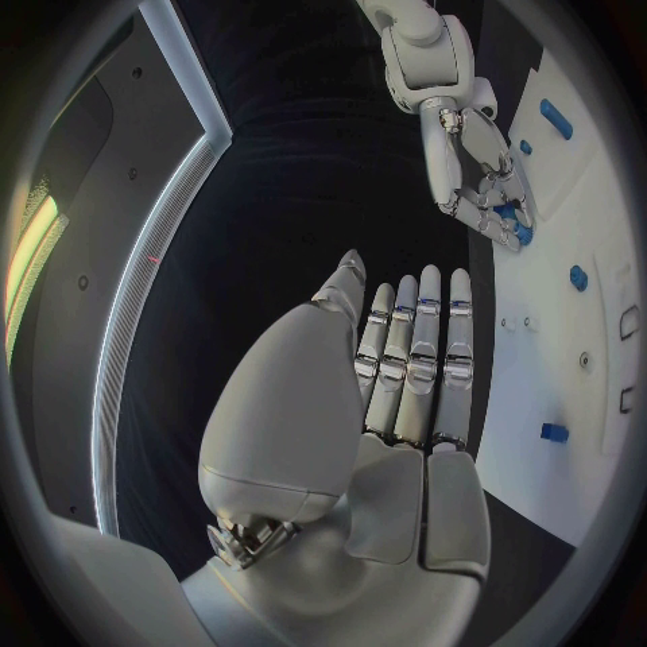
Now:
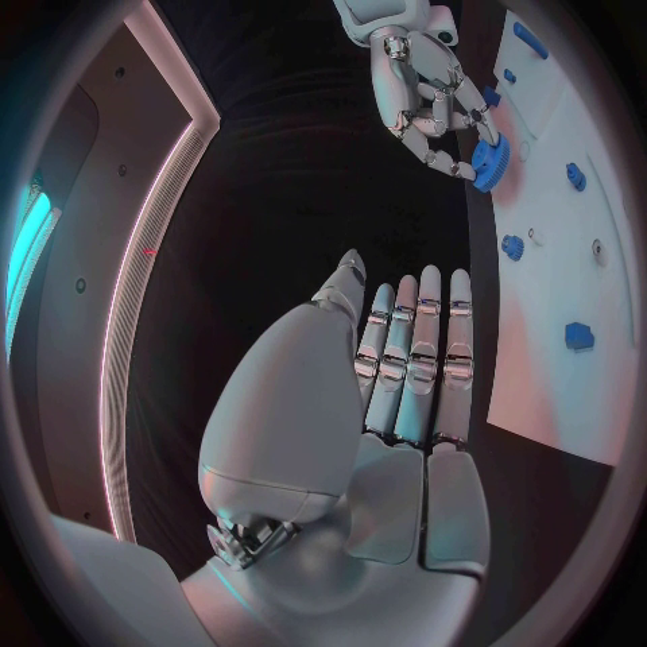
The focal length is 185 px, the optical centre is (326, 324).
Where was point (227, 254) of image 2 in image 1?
[230, 274]
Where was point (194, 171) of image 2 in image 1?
[203, 183]
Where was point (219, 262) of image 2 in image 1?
[222, 281]
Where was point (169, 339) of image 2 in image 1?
[167, 348]
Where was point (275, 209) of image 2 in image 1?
[280, 236]
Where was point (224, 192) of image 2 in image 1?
[231, 210]
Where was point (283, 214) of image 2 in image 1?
[288, 243]
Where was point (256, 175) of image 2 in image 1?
[264, 198]
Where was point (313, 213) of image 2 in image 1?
[317, 245]
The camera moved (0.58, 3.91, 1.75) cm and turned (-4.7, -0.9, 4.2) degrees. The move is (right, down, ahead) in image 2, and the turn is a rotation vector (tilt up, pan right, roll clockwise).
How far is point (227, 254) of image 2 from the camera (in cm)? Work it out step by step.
In image 1: (230, 274)
Lens distortion: too large to triangulate
Estimated depth ≈ 71.4 cm
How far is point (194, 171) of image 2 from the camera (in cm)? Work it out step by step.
In image 1: (203, 183)
Lens distortion: too large to triangulate
Estimated depth ≈ 90.4 cm
